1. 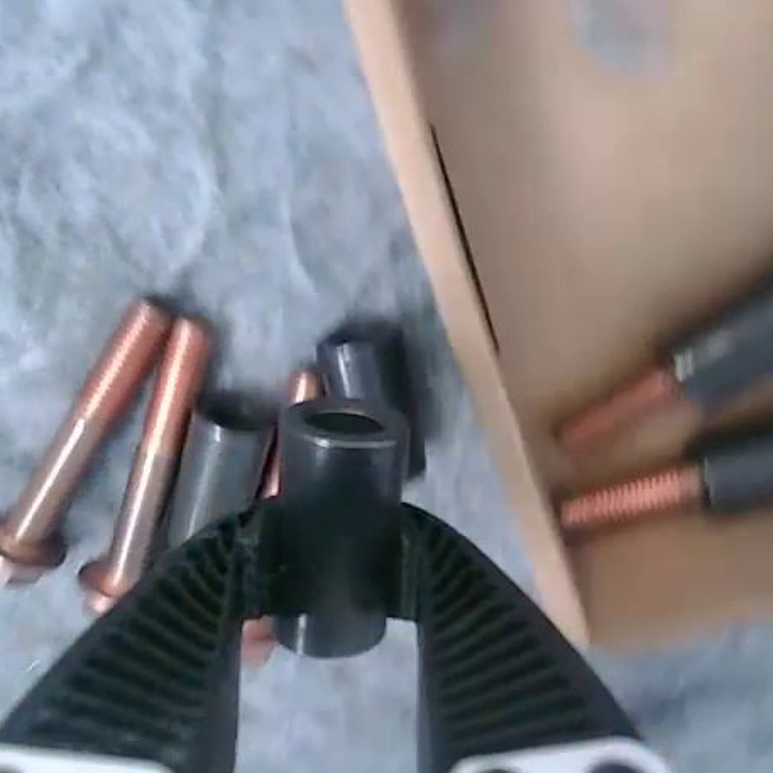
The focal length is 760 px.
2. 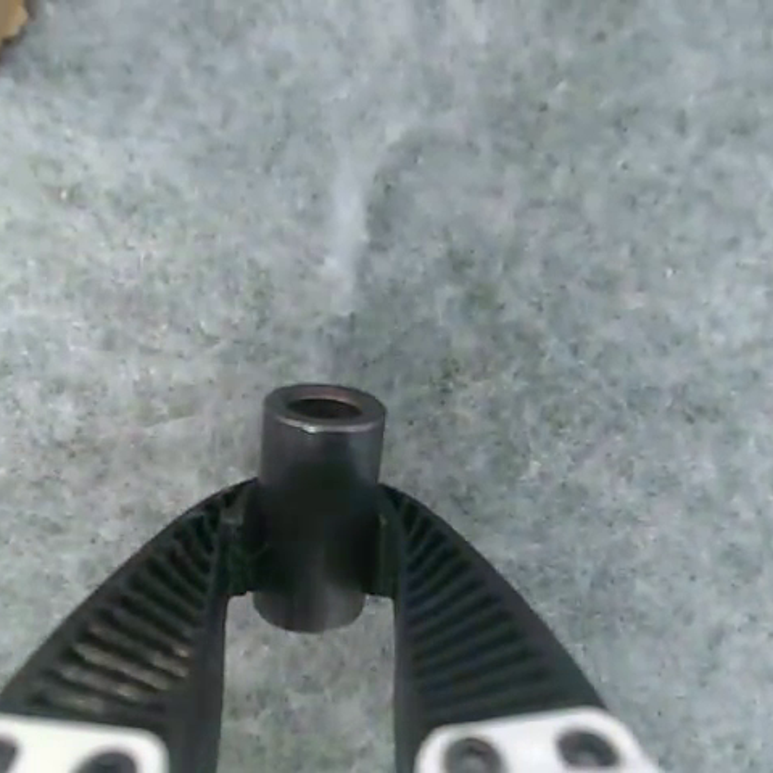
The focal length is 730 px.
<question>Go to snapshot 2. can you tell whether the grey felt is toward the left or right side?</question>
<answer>right</answer>
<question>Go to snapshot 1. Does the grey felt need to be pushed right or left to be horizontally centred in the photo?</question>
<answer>right</answer>
